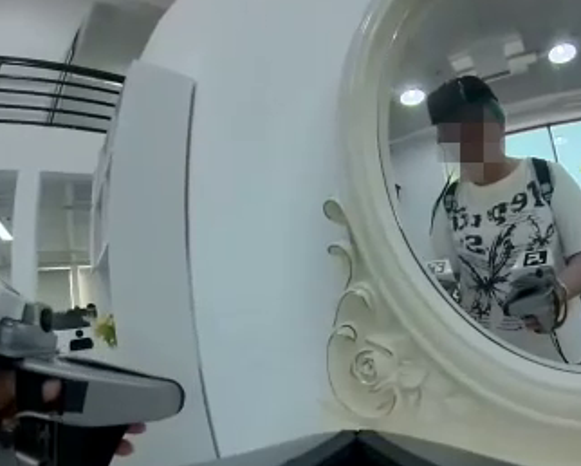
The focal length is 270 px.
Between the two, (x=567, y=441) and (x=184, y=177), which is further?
(x=184, y=177)

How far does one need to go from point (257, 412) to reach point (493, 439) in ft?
1.87

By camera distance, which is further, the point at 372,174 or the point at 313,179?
the point at 313,179

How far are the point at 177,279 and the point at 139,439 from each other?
535 millimetres

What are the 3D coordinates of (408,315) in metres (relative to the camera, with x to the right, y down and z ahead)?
(0.127, 0.088, 0.268)

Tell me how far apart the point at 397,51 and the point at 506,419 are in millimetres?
493

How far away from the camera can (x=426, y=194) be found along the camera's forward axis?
1.024 feet

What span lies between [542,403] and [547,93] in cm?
34.8

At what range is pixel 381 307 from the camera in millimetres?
304

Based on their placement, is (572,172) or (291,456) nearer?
(291,456)

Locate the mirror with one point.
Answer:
[569,170]

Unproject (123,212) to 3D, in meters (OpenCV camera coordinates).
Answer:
(-0.524, -0.079, 0.847)

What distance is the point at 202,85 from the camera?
1.01 meters

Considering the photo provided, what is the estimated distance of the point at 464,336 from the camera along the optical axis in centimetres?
21.9

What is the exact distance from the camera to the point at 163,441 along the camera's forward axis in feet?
2.39

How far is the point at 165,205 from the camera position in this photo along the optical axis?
0.94m

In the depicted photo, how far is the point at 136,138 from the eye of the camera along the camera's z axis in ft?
3.00

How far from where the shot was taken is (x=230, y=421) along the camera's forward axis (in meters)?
0.71
